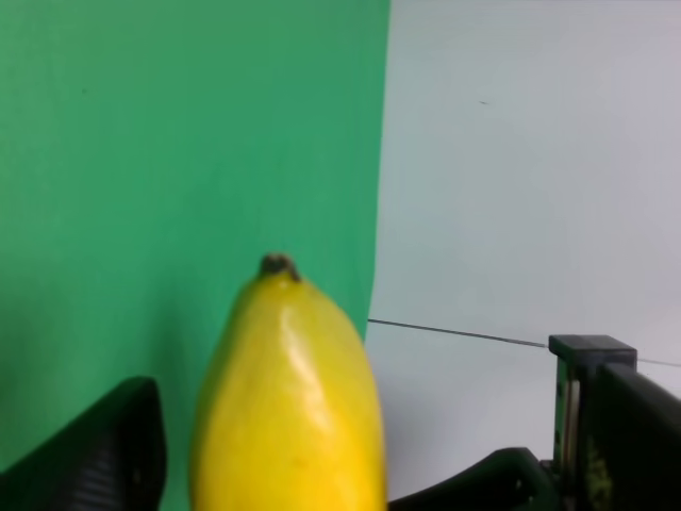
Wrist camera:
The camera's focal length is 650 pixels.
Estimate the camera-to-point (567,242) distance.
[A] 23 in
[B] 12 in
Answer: A
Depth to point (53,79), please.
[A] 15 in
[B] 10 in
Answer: B
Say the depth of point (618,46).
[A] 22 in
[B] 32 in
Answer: A
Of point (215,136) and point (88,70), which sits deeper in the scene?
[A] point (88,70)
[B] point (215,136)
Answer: B
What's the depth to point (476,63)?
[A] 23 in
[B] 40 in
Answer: A
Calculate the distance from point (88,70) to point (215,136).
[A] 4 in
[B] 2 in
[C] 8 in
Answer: A
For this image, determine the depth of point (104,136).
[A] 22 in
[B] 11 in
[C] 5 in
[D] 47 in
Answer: B
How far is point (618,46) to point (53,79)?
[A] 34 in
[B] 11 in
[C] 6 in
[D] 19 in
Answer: D
